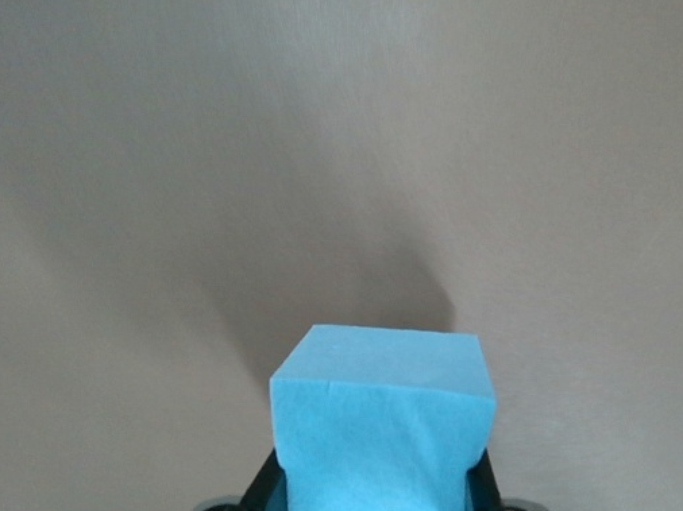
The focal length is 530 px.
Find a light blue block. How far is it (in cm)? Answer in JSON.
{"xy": [385, 410], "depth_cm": 12.9}
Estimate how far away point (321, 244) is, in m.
0.203
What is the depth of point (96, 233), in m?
0.199
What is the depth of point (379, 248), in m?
0.204
